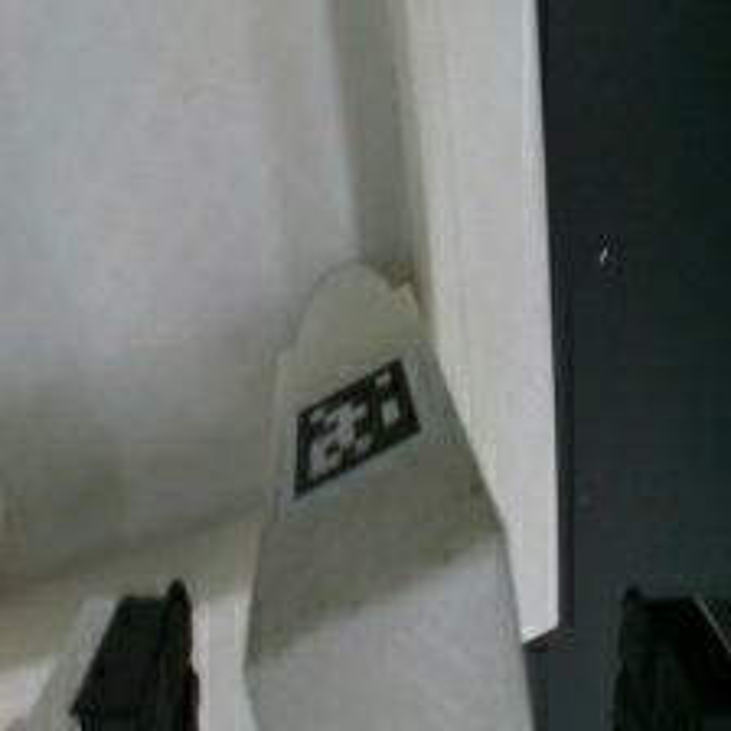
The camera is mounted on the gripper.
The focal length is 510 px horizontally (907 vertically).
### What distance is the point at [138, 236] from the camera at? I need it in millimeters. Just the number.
134

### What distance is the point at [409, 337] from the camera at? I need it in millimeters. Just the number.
103

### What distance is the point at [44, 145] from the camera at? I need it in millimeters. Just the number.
128

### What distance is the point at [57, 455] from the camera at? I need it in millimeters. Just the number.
141

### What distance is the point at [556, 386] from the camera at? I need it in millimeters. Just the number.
157

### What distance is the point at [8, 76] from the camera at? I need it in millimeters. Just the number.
124

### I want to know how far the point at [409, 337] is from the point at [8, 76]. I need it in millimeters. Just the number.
104

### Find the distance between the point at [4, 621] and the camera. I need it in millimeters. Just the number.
139

